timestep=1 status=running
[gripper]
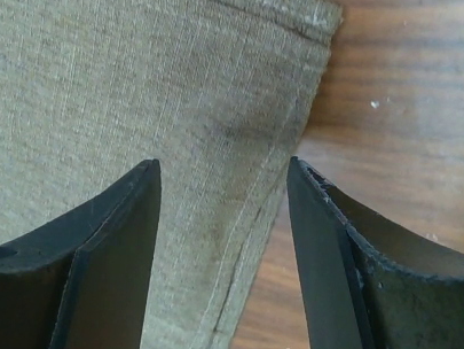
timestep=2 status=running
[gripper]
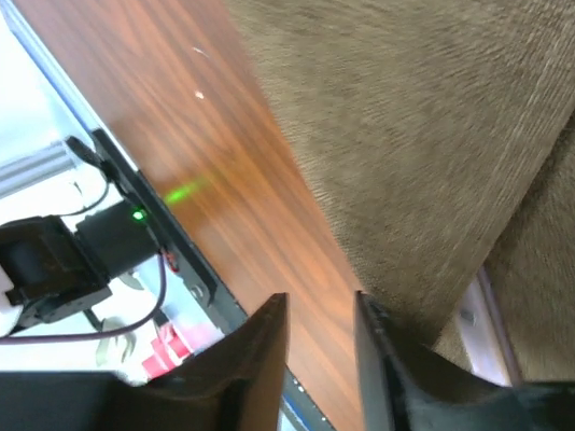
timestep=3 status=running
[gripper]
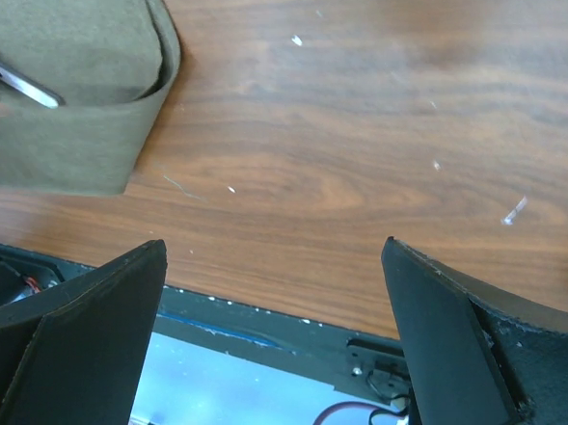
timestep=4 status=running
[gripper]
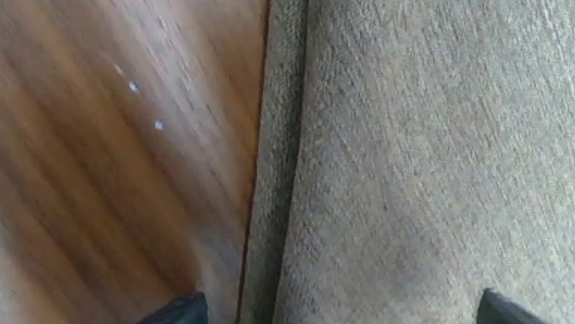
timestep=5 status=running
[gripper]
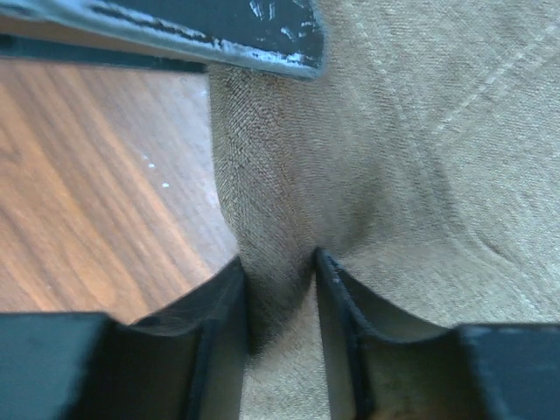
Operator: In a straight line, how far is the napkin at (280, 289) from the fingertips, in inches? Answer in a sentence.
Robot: The Euclidean distance from the gripper fingertips to the napkin at (280, 289) is 0.5 inches.
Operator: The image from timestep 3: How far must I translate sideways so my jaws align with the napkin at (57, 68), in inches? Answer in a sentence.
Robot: Lining my fingers up with the napkin at (57, 68) takes a sideways move of 7.1 inches left.
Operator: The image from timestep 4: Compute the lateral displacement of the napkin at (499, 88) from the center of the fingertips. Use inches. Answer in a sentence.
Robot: For the fingers to line up with the napkin at (499, 88), the hand should shift 1.7 inches right.
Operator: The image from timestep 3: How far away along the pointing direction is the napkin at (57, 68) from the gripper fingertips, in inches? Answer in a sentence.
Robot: The fingertips would draw even with the napkin at (57, 68) after a forward move of 7.9 inches.
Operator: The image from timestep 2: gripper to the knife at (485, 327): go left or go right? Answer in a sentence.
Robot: To center on the knife at (485, 327), the arm must translate right.
